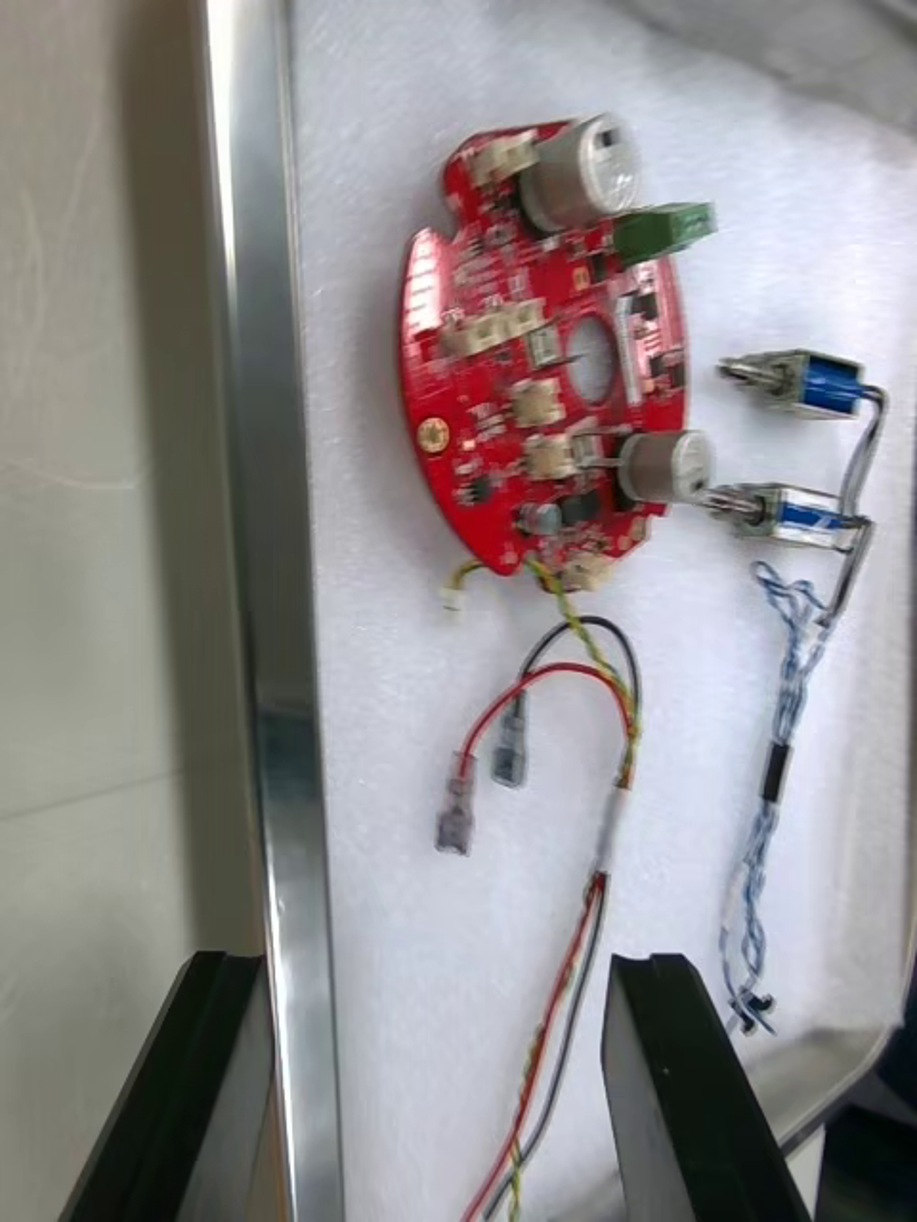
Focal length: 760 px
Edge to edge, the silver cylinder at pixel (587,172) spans 2.2 cm.
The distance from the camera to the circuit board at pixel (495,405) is 14.9 cm.
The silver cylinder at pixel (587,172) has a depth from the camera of 13.2 cm.
